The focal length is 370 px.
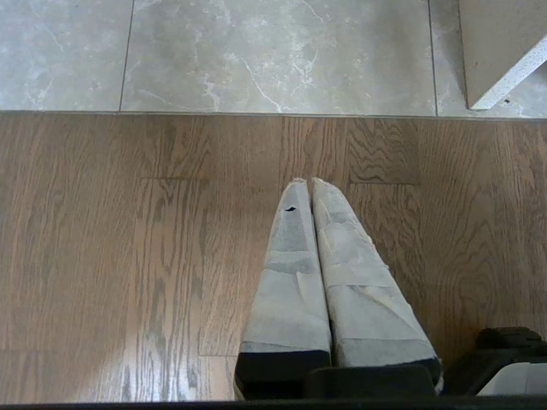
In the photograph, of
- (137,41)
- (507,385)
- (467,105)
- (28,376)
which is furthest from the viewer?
(137,41)

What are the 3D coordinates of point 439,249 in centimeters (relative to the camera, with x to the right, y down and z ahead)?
(29.5, 8.0, 65.4)

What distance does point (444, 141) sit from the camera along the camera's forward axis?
27.38 inches

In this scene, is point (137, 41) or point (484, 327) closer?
point (484, 327)

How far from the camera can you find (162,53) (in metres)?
0.75

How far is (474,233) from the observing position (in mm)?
659

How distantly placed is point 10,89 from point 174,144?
354 mm

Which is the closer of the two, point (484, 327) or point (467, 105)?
point (484, 327)

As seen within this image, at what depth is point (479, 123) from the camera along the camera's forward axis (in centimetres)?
70.1

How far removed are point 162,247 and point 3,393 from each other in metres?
0.35

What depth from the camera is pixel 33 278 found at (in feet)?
2.15

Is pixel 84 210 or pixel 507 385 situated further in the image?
pixel 84 210

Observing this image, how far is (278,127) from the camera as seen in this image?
709 millimetres

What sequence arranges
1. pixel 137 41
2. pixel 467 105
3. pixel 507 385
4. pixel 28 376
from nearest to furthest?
pixel 507 385 < pixel 28 376 < pixel 467 105 < pixel 137 41

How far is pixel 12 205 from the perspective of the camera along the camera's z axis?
68.4cm

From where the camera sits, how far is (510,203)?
0.67 meters

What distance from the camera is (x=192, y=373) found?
0.62m

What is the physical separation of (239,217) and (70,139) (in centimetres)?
36.1

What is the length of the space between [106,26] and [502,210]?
85.6 centimetres

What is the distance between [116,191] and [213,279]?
244 mm

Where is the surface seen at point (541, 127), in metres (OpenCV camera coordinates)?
(0.510, -0.147, 0.696)

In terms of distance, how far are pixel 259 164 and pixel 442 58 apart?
424mm

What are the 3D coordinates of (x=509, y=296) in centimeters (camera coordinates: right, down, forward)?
(41.2, 16.1, 63.4)
